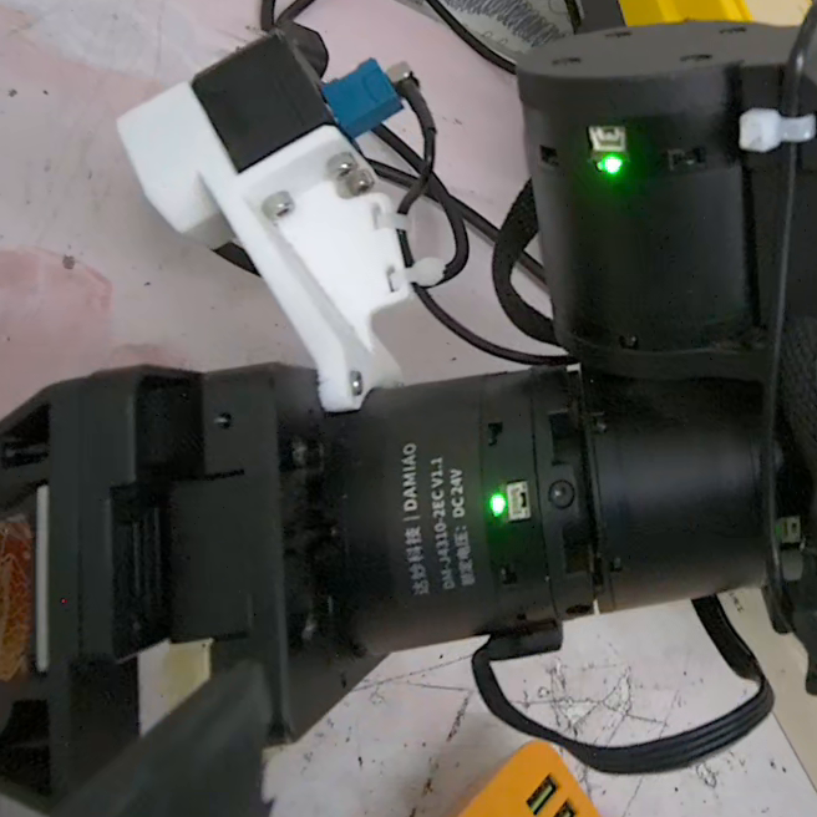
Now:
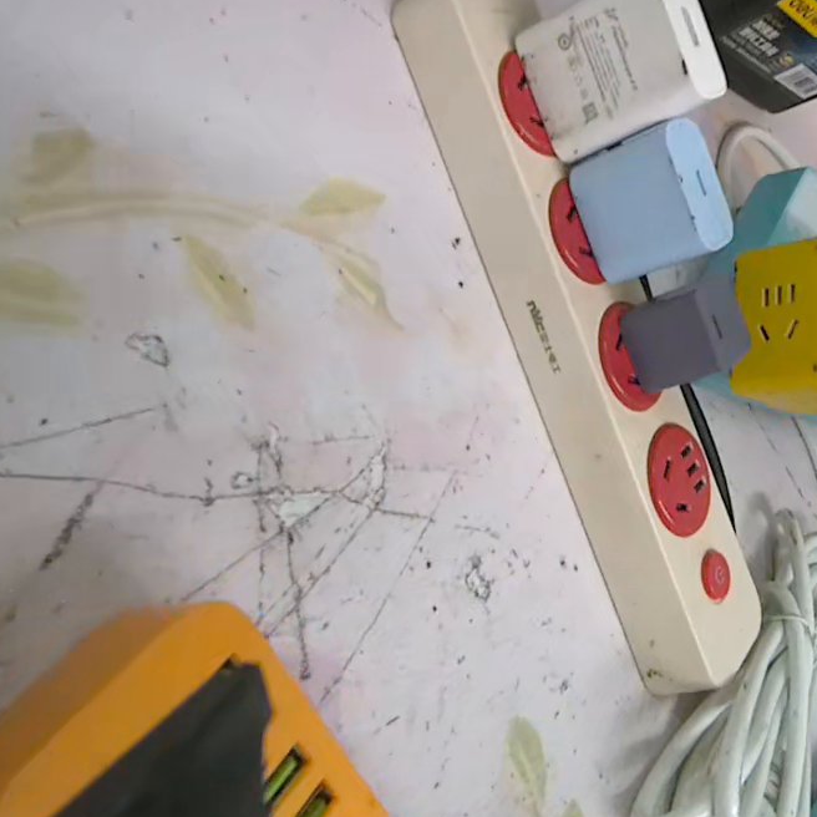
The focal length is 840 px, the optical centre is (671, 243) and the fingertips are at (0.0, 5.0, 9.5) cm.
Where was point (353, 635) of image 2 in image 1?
[622, 801]
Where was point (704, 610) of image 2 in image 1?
out of view
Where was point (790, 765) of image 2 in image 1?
out of view
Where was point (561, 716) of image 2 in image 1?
out of view
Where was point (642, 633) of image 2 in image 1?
out of view
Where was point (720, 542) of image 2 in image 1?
out of view
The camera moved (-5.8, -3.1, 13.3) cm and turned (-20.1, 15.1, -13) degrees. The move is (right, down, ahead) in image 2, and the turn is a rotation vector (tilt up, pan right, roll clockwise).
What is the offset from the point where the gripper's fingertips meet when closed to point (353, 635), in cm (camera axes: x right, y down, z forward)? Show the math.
Same point in image 1: (622, 801)
Lens distortion: small, but non-square pixels can throw off triangulation
Depth by eye ≈ 21.4 cm
Right of the camera ≈ -8.1 cm
Down from the camera ≈ 9.4 cm
From the fingertips = (right, down, depth) - fingertips = (-8.1, 9.4, 21.4) - (0.0, 5.0, 9.5) = (-8.1, 4.4, 11.9) cm
Would the fingertips close on that exact spot? no
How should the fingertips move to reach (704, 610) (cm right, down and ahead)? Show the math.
Same point in image 1: out of view, so can't triangulate
Depth by eye ≈ 29.5 cm
Right of the camera ≈ 1.2 cm
Down from the camera ≈ 12.1 cm
From the fingertips = (right, down, depth) - fingertips = (1.2, 12.1, 29.5) - (0.0, 5.0, 9.5) = (1.2, 7.1, 20.0) cm
Would the fingertips close on that exact spot? no
